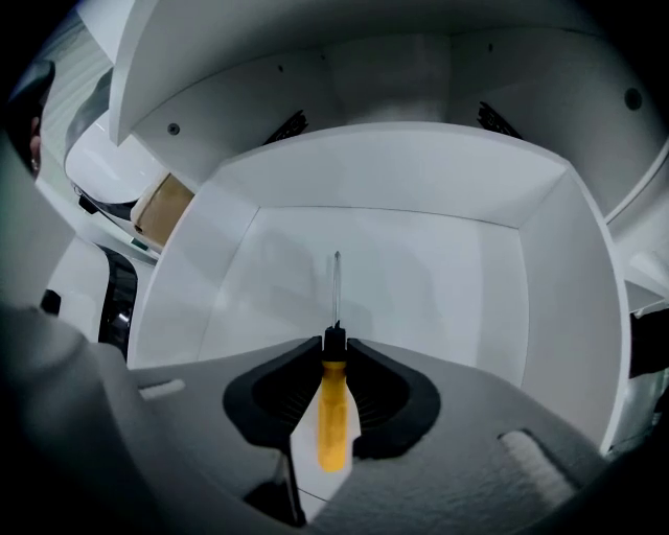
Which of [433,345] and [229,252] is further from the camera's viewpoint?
[229,252]

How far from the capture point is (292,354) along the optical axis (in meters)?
0.077

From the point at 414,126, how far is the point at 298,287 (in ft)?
0.518

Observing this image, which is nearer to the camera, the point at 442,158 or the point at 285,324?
the point at 442,158

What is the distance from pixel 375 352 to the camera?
0.261 ft

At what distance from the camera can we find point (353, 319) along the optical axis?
0.124m

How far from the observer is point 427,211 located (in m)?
0.136

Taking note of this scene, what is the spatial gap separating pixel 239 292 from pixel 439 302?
19.9 centimetres

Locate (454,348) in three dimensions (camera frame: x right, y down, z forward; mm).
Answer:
(89, 63, 94)

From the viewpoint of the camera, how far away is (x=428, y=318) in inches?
4.24

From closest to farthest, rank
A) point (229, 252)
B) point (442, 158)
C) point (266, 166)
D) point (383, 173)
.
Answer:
point (442, 158), point (383, 173), point (266, 166), point (229, 252)

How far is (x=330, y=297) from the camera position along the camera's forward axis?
13.6cm

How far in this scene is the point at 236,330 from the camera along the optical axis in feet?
0.486

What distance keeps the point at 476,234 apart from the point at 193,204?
11.24 inches

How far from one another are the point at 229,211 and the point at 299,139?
0.412ft

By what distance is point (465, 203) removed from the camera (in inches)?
4.30

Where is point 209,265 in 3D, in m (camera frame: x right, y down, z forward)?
(-0.147, 0.002, 0.157)
